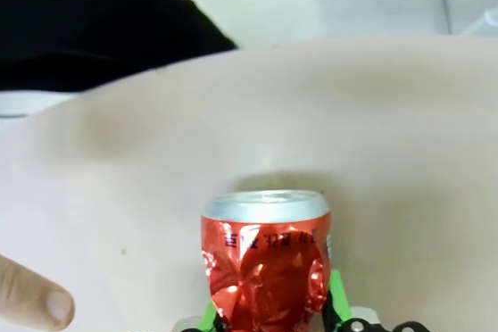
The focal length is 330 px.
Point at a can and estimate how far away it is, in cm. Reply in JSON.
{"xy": [266, 240], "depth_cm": 11.2}
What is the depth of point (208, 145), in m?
0.15
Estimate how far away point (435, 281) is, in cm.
14.8
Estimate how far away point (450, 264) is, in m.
0.14
